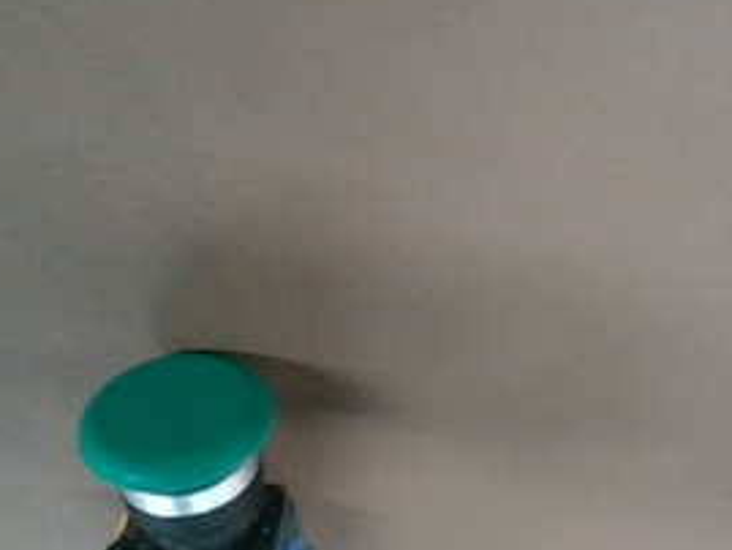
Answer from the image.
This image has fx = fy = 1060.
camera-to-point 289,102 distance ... 20.1 cm
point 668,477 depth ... 23.3 cm
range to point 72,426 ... 25.1 cm
